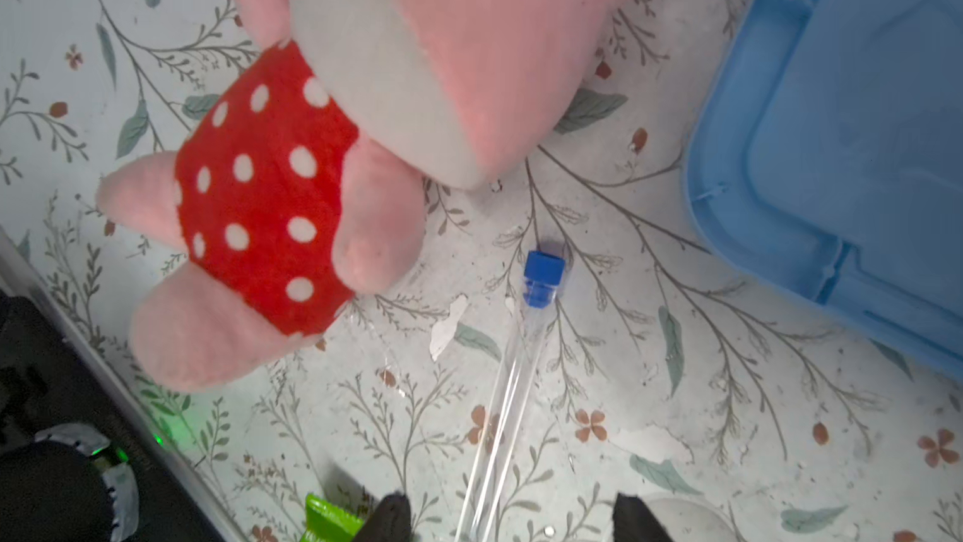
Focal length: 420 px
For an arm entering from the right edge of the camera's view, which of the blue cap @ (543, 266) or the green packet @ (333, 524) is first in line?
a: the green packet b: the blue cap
b
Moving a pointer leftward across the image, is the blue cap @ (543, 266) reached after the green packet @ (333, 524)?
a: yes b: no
b
